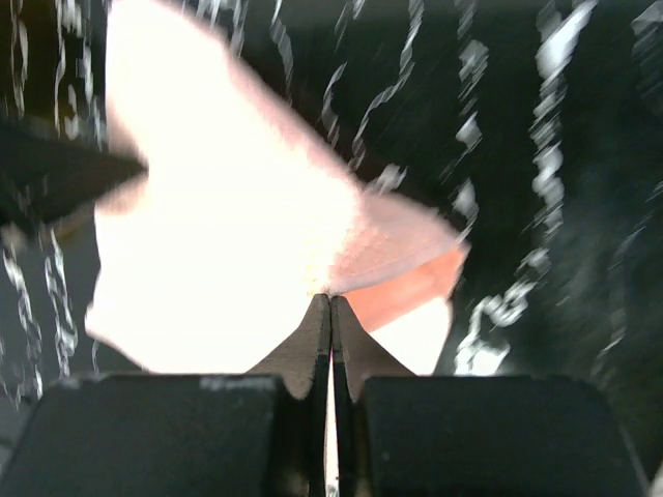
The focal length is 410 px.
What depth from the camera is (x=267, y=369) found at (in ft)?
0.269

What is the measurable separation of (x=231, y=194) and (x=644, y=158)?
20.9 cm

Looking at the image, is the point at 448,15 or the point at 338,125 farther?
the point at 338,125

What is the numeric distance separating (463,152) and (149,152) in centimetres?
19.4

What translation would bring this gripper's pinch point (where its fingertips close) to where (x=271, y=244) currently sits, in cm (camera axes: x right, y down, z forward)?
(-3.6, -2.4, 9.0)

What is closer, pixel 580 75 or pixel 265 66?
pixel 580 75

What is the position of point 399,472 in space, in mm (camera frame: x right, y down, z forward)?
(5, 16, 30)

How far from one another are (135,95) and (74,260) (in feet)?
0.485

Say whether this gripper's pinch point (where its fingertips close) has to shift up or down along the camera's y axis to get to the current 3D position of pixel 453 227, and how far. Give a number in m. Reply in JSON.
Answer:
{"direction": "up", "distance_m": 0.033}

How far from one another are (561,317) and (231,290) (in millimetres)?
187

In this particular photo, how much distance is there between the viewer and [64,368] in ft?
1.135

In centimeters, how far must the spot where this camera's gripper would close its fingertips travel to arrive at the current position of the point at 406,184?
9.4

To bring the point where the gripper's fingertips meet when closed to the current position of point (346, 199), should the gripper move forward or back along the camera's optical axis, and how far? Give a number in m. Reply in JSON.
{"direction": "forward", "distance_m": 0.066}

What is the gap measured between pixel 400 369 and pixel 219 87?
21.3 centimetres

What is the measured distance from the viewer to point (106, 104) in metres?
0.267

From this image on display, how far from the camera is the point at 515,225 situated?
0.197 metres

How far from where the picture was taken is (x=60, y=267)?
328 millimetres

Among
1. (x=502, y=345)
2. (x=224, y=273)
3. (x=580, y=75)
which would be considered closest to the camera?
(x=580, y=75)

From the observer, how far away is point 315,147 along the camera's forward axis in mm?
227

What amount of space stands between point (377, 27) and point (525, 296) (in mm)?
156

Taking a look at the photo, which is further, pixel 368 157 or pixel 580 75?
pixel 368 157

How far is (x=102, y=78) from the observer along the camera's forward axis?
0.282m

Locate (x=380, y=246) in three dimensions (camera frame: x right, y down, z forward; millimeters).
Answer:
(23, -3, 206)

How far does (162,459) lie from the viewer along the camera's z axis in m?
0.030

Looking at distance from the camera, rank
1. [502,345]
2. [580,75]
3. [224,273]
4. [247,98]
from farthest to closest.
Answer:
[224,273], [247,98], [502,345], [580,75]

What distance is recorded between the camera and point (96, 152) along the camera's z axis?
24.2 cm

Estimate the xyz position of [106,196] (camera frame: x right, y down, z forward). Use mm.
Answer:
(-140, -35, 246)
